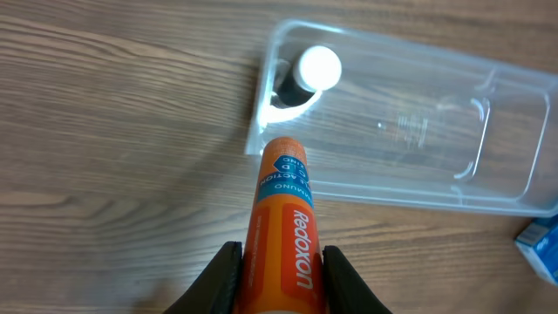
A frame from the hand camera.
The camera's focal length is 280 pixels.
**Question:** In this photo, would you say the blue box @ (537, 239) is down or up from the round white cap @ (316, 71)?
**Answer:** Down.

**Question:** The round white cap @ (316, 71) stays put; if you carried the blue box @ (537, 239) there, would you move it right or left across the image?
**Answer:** Left.

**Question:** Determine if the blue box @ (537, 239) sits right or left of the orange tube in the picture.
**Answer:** Right.

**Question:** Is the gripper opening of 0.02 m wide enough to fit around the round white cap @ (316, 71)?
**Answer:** No.

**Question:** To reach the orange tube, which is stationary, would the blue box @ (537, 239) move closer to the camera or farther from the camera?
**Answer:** Closer.

